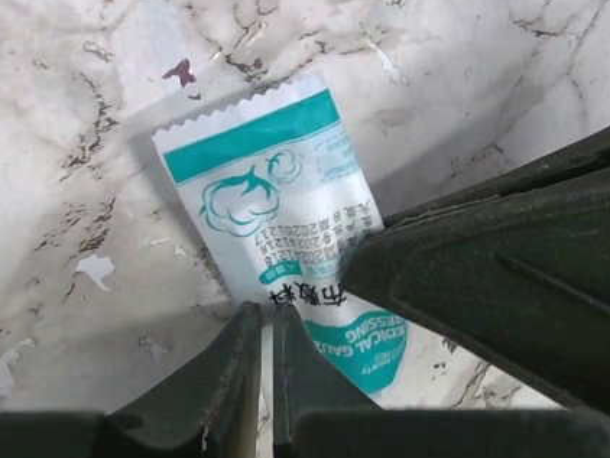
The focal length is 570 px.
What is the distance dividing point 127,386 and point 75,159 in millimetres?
57

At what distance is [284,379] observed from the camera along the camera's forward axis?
0.307 ft

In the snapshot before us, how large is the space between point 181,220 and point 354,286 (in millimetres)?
45

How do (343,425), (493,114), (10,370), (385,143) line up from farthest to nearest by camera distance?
(493,114)
(385,143)
(10,370)
(343,425)

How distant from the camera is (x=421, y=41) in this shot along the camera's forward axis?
15.8 cm

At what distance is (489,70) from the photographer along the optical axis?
0.579ft

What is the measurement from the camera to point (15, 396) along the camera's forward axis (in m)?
0.122

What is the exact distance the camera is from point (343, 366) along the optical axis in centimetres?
15.5

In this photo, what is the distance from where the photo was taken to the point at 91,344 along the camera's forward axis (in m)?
0.129

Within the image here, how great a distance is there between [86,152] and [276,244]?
0.161 feet

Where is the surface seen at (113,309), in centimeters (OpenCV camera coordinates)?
(-4.4, 1.9, 12.9)

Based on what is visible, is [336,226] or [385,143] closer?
[336,226]

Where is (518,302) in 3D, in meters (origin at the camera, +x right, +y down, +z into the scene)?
(0.048, 0.017, 0.128)

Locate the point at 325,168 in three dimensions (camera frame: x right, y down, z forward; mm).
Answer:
(5, -14, 133)

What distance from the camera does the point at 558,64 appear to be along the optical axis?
0.195 meters

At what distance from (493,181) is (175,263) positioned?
0.261ft

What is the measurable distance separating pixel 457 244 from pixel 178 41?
2.97 inches

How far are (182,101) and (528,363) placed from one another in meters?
0.099

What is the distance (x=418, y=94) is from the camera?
0.163 m

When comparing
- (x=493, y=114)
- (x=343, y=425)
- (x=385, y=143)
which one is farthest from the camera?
(x=493, y=114)

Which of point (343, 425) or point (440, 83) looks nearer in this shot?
point (343, 425)

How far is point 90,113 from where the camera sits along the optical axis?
0.115 meters

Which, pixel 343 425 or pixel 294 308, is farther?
pixel 294 308
